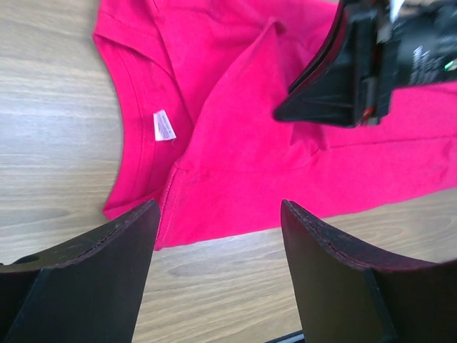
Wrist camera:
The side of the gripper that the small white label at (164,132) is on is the left.
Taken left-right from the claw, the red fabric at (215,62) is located 0.009 m left.
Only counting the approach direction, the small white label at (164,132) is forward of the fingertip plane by 0.105 m.
